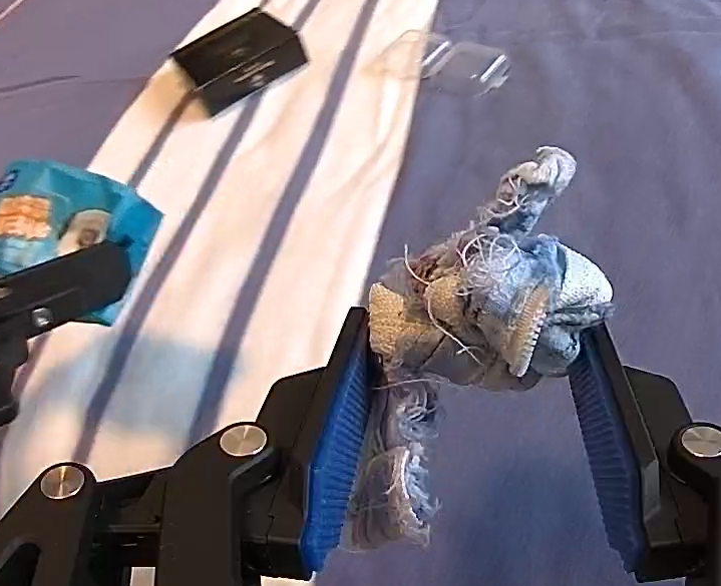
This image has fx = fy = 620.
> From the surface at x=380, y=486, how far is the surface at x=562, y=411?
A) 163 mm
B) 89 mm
B
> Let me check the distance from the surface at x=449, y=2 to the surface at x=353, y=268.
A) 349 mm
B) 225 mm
B
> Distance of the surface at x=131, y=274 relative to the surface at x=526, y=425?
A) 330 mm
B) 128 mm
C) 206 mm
B
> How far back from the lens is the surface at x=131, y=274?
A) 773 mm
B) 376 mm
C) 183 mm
C
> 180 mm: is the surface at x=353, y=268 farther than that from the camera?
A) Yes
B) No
A
